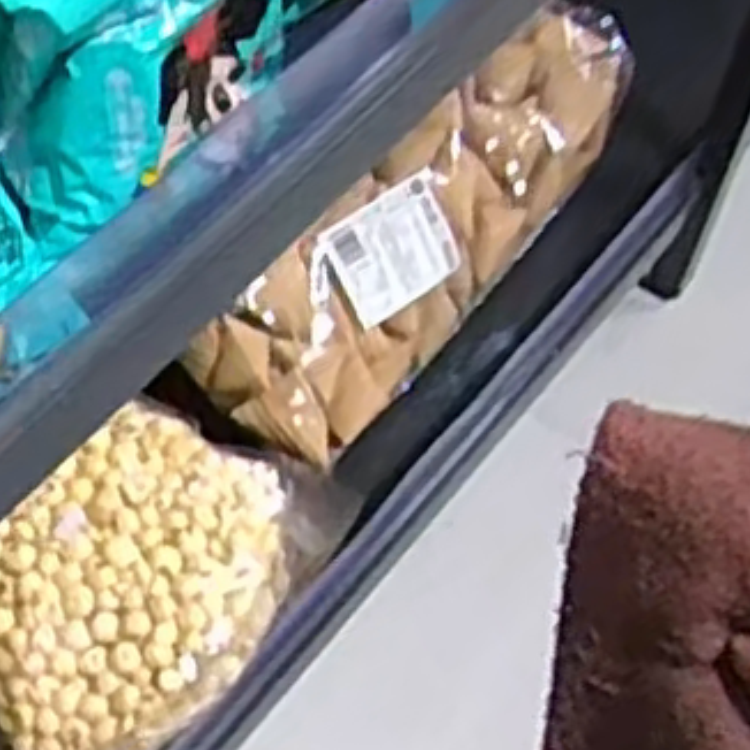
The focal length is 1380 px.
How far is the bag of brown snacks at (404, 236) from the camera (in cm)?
96.5
